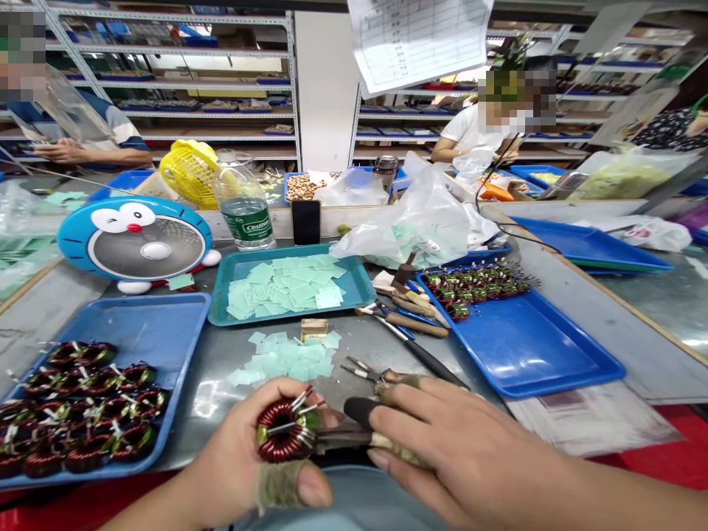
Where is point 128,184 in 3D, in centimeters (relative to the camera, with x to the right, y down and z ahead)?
(-92.6, -44.3, 85.1)

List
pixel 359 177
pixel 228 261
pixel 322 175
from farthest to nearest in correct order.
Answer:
pixel 322 175
pixel 359 177
pixel 228 261

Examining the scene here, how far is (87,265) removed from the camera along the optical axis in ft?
1.197

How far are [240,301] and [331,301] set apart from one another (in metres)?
0.195

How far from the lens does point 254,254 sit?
0.571 m

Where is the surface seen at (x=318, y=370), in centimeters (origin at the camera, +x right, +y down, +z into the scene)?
(-6.1, 24.0, 40.0)

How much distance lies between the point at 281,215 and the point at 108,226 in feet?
1.146

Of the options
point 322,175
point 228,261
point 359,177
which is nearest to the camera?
point 228,261

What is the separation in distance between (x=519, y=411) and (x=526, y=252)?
17.31 inches

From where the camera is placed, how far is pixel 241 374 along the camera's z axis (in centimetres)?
37.8

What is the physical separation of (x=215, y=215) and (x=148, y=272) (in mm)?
245

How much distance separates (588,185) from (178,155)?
127.0 centimetres

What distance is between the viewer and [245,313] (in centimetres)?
46.1

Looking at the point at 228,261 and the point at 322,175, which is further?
the point at 322,175

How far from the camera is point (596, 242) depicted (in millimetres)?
844

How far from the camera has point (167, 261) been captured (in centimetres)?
46.4

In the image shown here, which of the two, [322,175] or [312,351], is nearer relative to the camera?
[312,351]

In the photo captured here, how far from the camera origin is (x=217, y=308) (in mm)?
443

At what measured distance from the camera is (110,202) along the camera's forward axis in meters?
0.338

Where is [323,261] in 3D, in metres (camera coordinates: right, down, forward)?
(-0.080, -0.015, 0.596)

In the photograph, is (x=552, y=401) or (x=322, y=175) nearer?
(x=552, y=401)

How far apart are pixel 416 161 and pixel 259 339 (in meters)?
1.012

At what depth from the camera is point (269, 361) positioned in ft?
1.302
